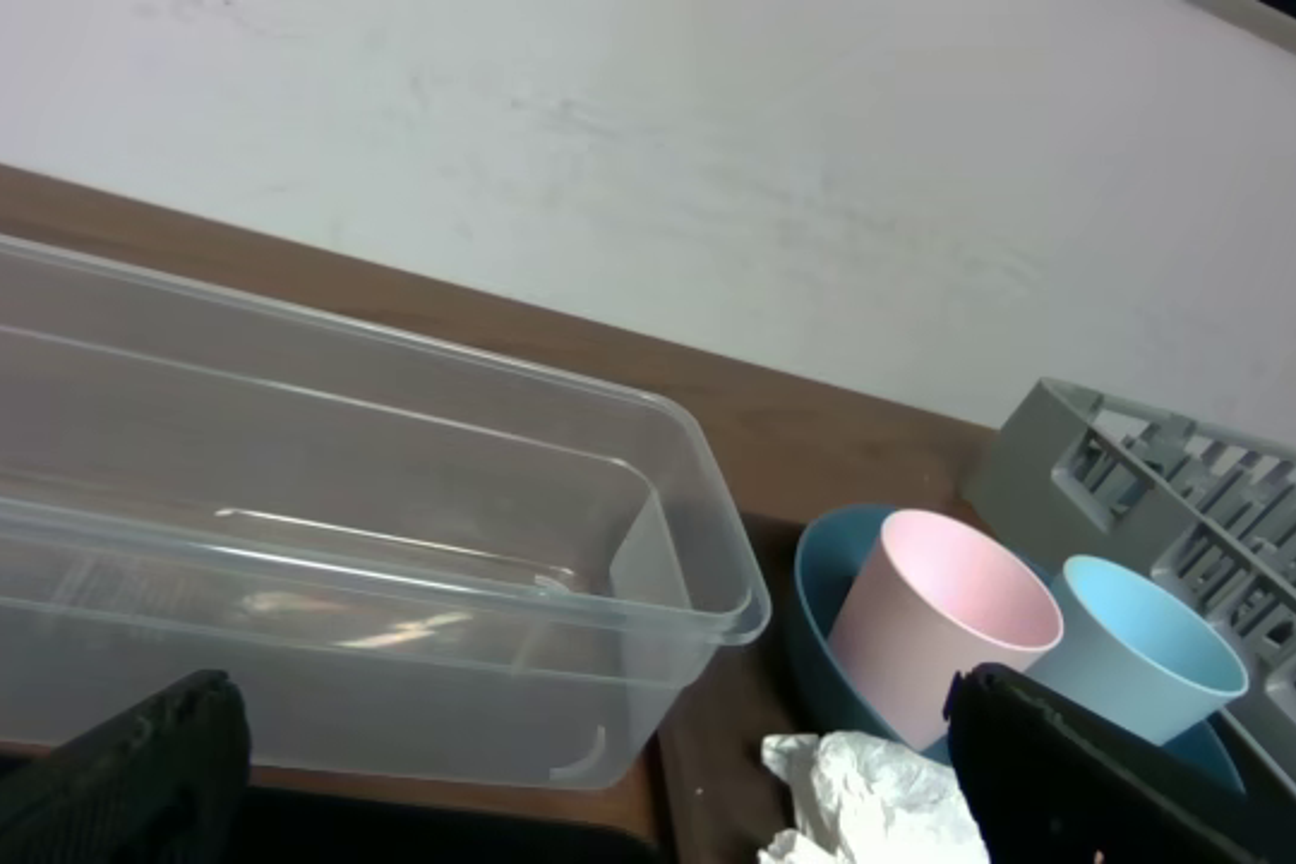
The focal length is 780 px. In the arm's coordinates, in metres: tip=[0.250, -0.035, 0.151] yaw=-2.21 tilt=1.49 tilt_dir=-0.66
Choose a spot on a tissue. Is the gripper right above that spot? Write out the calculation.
Tissue: pixel (877, 805)
Spot straight below the gripper: below the picture
Error right in the picture ≈ 0.147 m
Error up in the picture ≈ 0.097 m
Picture right, in the arm's axes = (cos(yaw), sin(yaw)) = (cos(-2.21), sin(-2.21)) = (-0.597, -0.803)
Picture up, in the arm's axes = (-sin(yaw), cos(yaw)) = (0.803, -0.597)
Move = error right × picture right + error up × picture up = 0.147 × (-0.597, -0.803) + 0.097 × (0.803, -0.597) = (-0.010, -0.176) m
Target = tip + move = (0.250, -0.035) + (-0.010, -0.176) = (0.240, -0.211) m
Length of the move = √((-0.010)² + (-0.176)²) = 0.176 m
Lined up (within 0.02 m)? 0.176 ≥ 0.02, so no
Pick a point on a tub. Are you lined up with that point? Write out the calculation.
Tub: pixel (250, 577)
Spot straight below the gripper: below the picture
Error right in the picture ≈ -0.060 m
Error up in the picture ≈ 0.080 m
Picture right, in the arm's axes = (cos(yaw), sin(yaw)) = (cos(-2.21), sin(-2.21)) = (-0.597, -0.803)
Picture up, in the arm's axes = (-sin(yaw), cos(yaw)) = (0.803, -0.597)
Move = error right × picture right + error up × picture up = -0.060 × (-0.597, -0.803) + 0.080 × (0.803, -0.597) = (0.100, 0.000) m
Target = tip + move = (0.250, -0.035) + (0.100, 0.000) = (0.350, -0.035) m
Length of the move = √(0.100² + 0.000²) = 0.100 m
Lined up (within 0.02 m)? 0.100 ≥ 0.02, so no
